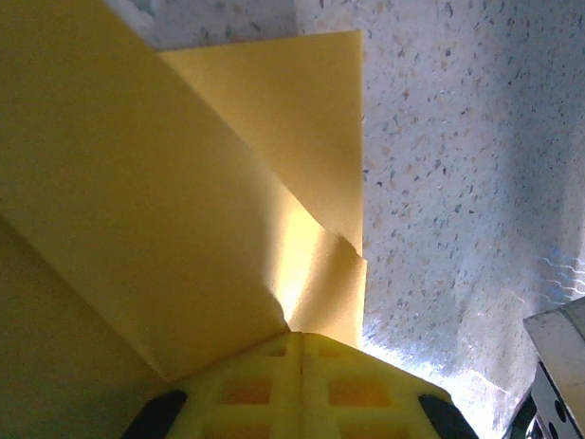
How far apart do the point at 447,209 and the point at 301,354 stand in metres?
0.08

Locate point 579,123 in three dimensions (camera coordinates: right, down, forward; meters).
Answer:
(0.160, -0.053, 0.202)

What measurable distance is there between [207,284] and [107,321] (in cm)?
1.7

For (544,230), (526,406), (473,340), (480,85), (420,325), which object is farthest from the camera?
(526,406)

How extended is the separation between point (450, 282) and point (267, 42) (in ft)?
0.40

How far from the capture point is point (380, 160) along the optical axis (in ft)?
0.31

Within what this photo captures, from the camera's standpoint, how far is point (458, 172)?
4.92 inches

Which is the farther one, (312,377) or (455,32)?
(455,32)

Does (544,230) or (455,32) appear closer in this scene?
(455,32)

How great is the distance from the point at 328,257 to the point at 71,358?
0.181 ft

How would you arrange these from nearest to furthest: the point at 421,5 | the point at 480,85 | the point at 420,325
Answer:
1. the point at 421,5
2. the point at 480,85
3. the point at 420,325

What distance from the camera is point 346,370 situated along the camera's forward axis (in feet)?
0.23

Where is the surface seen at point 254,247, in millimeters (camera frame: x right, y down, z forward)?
(-7, 6, 72)

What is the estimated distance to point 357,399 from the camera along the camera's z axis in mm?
72

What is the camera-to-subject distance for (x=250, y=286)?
0.07m

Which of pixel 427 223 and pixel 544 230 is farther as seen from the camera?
pixel 544 230

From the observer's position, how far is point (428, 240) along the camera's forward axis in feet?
0.41

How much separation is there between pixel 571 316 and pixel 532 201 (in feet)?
0.41

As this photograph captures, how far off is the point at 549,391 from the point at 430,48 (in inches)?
4.77

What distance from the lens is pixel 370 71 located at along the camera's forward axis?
0.277ft

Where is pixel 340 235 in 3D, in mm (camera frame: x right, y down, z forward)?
(12, 4, 91)

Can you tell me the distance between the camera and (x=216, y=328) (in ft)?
0.23

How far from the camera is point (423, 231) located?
12.0 cm
